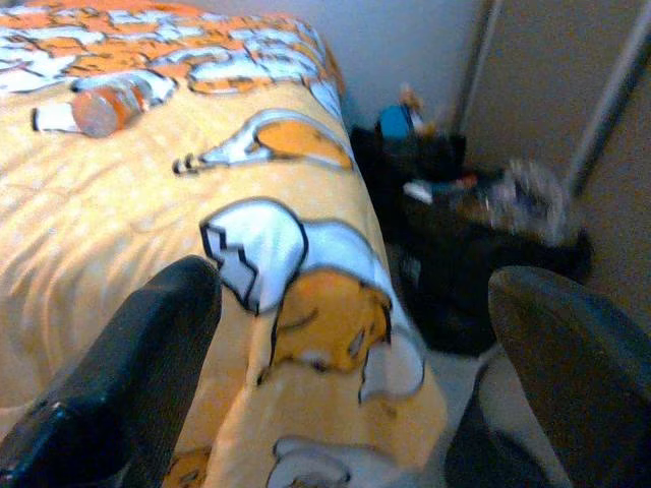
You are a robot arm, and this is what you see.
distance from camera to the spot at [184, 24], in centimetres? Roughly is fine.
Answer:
113 cm
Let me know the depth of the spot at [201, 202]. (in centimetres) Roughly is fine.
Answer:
40 cm
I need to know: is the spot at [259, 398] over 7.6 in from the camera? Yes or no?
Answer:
yes
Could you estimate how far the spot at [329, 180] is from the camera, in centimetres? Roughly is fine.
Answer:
47 cm
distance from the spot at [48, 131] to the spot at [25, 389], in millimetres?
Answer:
288 mm
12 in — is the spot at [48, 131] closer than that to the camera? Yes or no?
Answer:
no
